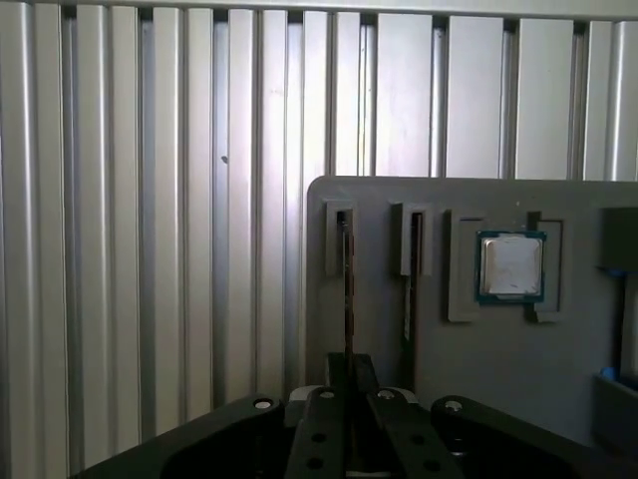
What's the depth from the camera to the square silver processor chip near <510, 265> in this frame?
Its depth is about 7.8 inches.
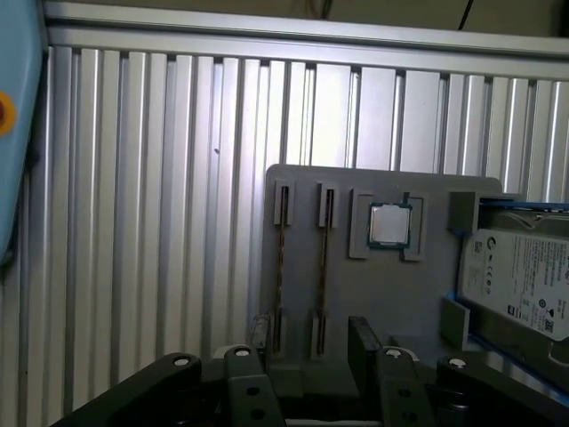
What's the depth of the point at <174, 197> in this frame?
Its depth is about 11.9 inches.
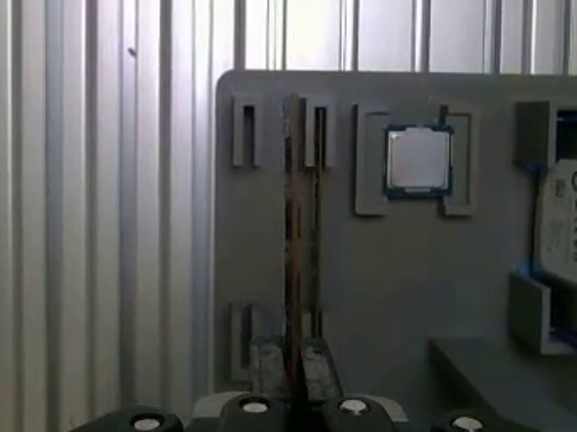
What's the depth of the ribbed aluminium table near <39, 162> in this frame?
Its depth is about 13.6 inches.
